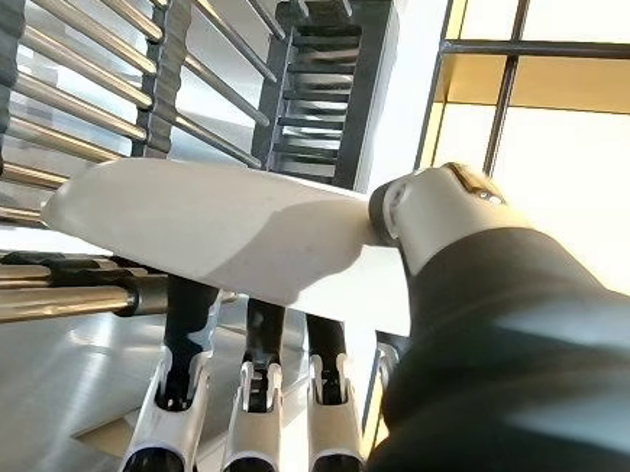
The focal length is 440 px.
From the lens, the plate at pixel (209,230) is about 0.117 m away.
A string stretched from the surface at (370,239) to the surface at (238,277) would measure 0.036 m.
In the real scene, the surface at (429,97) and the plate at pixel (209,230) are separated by 0.237 m, point to point.
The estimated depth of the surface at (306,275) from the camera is 0.115 m.
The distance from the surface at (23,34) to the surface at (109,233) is 0.074 m.
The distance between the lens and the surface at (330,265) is 0.114 m.
